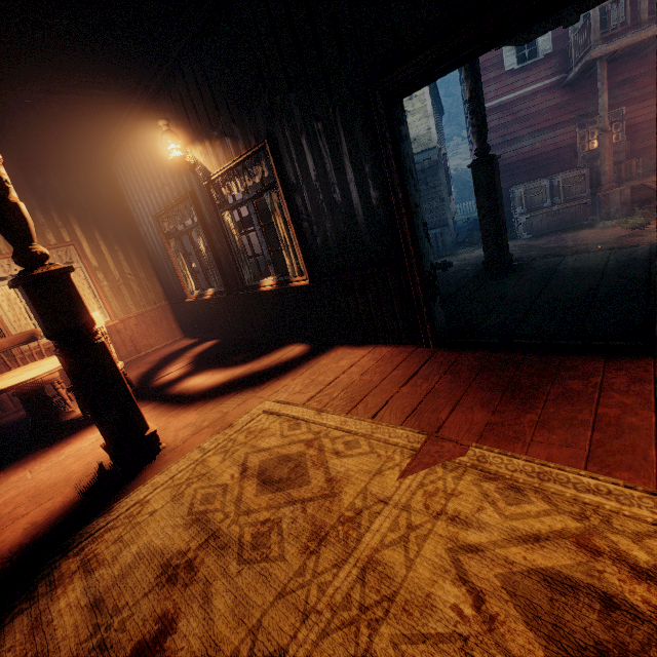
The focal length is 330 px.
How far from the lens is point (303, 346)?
174 inches

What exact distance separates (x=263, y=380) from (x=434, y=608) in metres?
2.79

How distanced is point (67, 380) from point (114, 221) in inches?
125

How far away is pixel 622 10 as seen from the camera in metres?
10.7

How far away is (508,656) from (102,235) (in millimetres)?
7868

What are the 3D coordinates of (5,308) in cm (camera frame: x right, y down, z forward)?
(-532, -33, 541)

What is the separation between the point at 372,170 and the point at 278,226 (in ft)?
4.74

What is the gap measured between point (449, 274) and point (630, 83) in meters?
12.4

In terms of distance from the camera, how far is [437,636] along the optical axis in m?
1.09

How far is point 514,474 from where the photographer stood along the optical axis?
159 cm

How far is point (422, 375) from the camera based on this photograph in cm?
279

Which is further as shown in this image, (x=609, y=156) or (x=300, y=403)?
(x=609, y=156)

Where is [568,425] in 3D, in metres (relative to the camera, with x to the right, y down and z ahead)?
(1.33, 0.54, 1.82)

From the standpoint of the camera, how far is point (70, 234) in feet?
19.9

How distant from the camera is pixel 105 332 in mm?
4059

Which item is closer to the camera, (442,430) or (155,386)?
(442,430)

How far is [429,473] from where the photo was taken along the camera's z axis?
5.73 feet

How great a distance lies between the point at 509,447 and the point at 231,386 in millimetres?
2908

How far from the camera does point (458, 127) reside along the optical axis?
46.0 metres

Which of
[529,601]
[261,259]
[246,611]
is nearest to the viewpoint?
[529,601]

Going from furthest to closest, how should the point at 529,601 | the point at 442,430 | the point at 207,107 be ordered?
1. the point at 207,107
2. the point at 442,430
3. the point at 529,601

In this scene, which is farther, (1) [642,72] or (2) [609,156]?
(1) [642,72]

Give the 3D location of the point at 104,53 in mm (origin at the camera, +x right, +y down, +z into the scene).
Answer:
(-2607, -3192, 3818)
